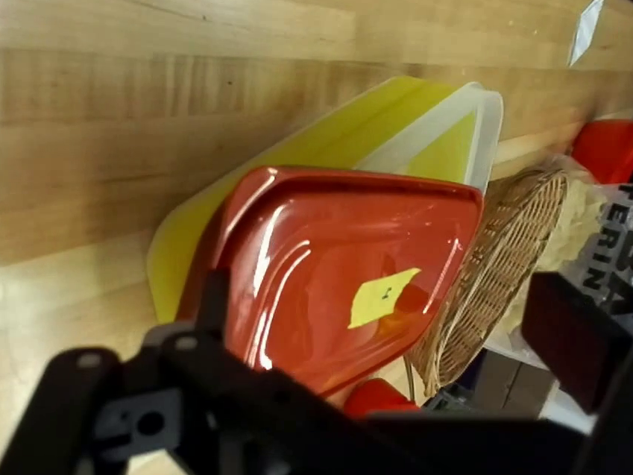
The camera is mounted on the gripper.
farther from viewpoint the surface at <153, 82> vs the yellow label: The yellow label.
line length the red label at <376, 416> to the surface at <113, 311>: Not in view.
